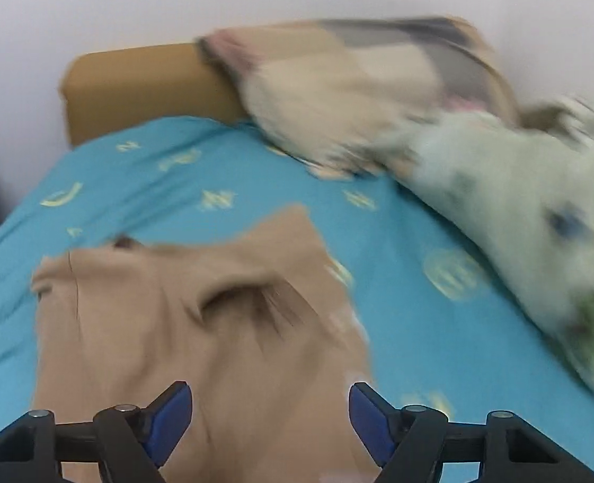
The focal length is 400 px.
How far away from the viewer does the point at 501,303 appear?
14.71 inches

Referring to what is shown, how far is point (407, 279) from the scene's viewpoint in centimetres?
39.1

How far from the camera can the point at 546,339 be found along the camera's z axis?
1.056 ft

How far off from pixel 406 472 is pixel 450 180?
424mm

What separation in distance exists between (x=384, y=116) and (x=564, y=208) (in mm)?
405

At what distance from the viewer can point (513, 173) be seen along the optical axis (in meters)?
0.36

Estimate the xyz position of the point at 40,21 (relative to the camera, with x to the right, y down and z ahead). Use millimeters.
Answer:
(-613, -578, 713)

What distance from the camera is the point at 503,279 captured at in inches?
14.83

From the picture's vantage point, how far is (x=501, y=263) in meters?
0.37

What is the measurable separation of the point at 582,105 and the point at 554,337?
1.921 ft

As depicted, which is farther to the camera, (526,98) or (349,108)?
(526,98)

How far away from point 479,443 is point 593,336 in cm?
26.6

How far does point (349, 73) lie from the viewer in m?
0.67

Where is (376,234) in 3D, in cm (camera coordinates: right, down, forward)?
(9.2, -0.9, 45.4)

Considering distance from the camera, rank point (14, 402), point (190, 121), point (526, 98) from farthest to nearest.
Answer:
point (526, 98) > point (190, 121) > point (14, 402)

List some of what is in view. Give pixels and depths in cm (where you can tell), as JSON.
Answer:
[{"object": "turquoise bed sheet", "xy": [141, 174], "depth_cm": 52.7}, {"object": "tan headboard", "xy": [141, 84], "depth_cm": 73.4}, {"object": "checked pillow", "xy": [374, 84], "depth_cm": 67.3}, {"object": "tan garment", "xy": [204, 328]}]

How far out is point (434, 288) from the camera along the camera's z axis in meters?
0.40

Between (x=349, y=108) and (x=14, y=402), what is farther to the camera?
(x=349, y=108)
